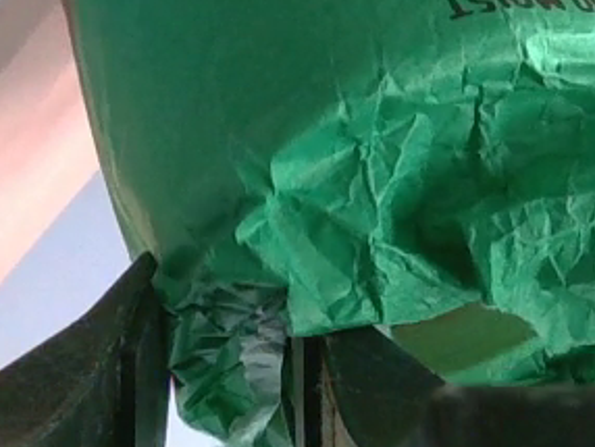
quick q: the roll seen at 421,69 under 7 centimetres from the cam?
no
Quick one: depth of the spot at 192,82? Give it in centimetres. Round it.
~12 centimetres
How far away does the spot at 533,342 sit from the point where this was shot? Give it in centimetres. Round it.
~12 centimetres
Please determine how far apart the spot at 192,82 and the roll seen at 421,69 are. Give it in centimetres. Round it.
~3 centimetres
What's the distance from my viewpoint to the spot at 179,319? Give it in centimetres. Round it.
~12 centimetres
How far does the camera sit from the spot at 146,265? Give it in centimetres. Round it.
~12 centimetres
